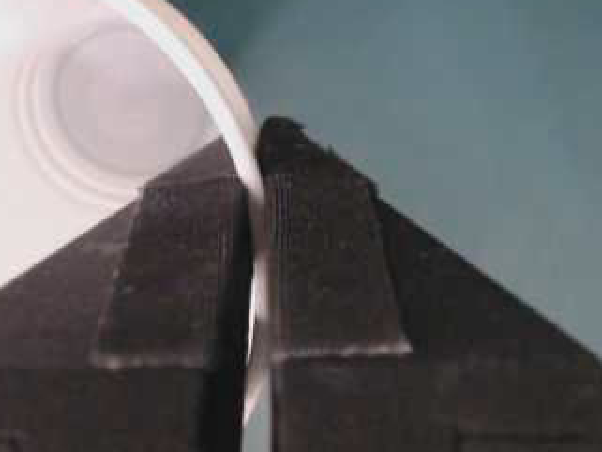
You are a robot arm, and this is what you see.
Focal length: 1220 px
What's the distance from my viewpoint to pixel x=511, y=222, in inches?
about 9.5 in
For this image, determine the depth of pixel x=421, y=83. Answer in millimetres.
about 231 mm
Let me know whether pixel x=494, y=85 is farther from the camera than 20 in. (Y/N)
N
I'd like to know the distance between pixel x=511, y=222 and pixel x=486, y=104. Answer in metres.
about 0.025 m
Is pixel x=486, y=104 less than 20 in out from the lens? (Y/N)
Y
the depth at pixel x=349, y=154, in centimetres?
about 23.7 cm
